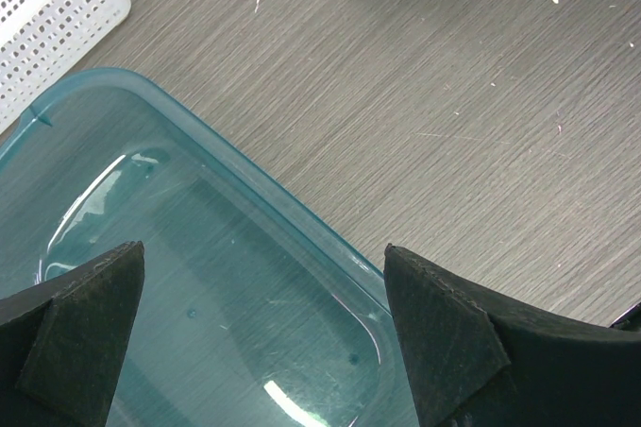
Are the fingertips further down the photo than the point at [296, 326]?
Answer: No
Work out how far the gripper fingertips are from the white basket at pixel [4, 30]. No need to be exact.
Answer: Roughly 29 cm
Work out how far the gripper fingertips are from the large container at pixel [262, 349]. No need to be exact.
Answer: Roughly 20 cm
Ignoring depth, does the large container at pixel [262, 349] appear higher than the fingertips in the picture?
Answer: No
